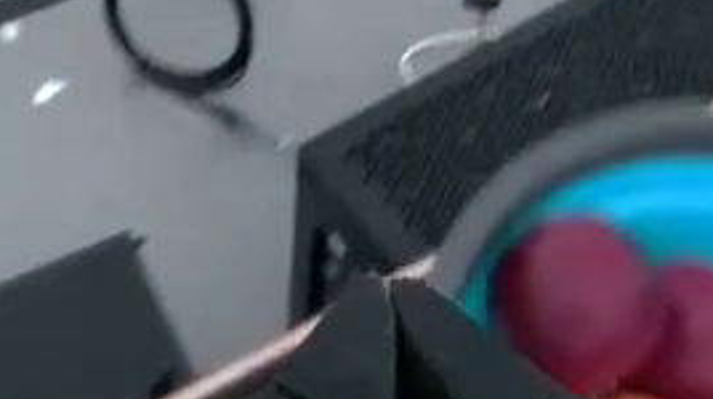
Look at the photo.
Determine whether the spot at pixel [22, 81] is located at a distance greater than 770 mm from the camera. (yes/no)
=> yes
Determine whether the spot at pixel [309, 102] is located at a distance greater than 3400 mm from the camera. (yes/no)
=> no
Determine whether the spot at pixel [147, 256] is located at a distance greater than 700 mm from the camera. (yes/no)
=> yes
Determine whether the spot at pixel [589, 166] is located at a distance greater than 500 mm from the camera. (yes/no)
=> no
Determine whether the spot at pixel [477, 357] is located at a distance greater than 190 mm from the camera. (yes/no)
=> no
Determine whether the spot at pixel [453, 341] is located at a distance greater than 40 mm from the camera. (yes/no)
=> yes
